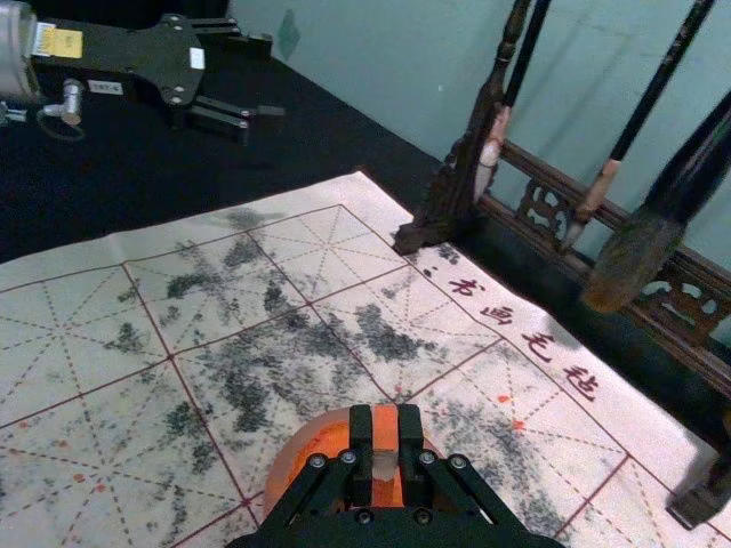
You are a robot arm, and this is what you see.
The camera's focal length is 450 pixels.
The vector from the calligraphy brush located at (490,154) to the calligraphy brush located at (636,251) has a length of 125 mm.
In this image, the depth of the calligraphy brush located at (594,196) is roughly 269 mm.
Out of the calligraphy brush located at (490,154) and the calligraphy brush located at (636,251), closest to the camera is the calligraphy brush located at (636,251).
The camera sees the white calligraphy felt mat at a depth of 260 mm.
